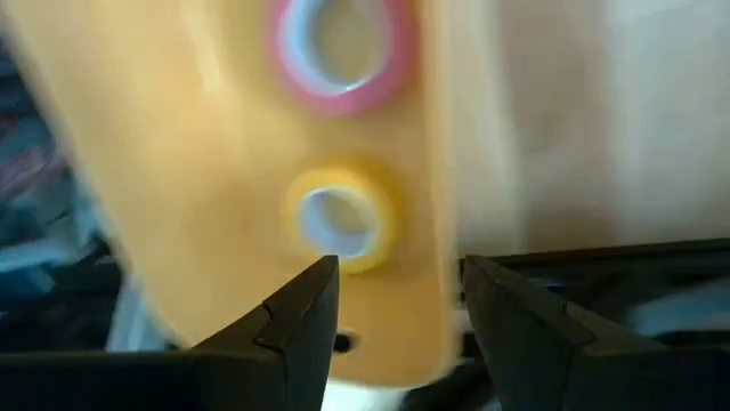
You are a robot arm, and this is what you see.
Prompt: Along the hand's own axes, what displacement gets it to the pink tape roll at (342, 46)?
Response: 2 cm left, then 7 cm up, then 9 cm forward

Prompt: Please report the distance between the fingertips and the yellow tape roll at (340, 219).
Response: 11 cm

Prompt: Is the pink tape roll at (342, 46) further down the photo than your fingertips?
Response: no

